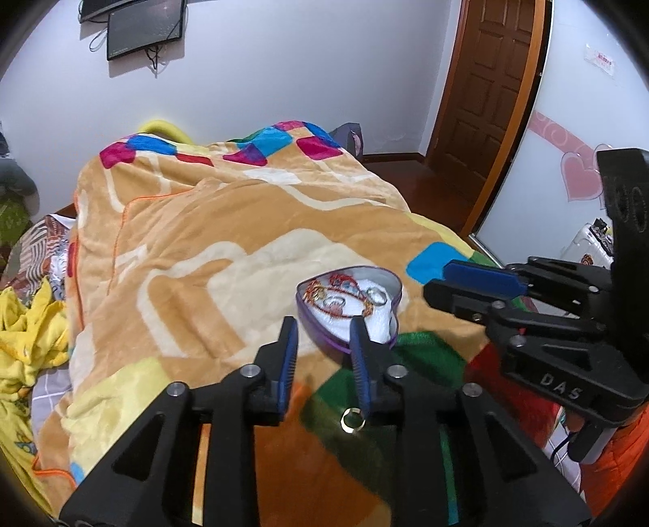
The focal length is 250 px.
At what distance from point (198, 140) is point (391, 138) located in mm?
1454

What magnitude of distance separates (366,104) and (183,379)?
1.837 metres

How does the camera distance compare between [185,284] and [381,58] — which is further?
[381,58]

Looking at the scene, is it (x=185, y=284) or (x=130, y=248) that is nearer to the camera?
(x=185, y=284)

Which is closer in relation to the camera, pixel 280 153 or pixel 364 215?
pixel 364 215

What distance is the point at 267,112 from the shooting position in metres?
1.244

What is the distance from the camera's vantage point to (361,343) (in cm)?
10.0

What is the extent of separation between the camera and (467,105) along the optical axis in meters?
1.410

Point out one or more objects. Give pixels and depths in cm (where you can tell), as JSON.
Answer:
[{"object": "purple heart-shaped tin", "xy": [316, 322], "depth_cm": 20.2}, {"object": "orange patchwork blanket", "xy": [211, 226], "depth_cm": 29.0}, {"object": "brown door", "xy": [486, 93], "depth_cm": 121.5}, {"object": "gold ring", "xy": [351, 419]}]

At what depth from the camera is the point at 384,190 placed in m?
0.591

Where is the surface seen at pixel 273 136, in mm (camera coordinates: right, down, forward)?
(-152, -375, 671)

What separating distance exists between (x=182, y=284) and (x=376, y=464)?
9.85 inches

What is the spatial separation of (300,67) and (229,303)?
1450 mm

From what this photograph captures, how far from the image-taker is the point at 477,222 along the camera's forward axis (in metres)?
1.131

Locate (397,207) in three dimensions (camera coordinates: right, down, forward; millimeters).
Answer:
(175, -128, 573)

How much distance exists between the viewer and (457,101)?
1.477 metres

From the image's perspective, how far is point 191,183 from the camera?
17.89 inches

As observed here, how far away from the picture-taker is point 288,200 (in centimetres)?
34.5
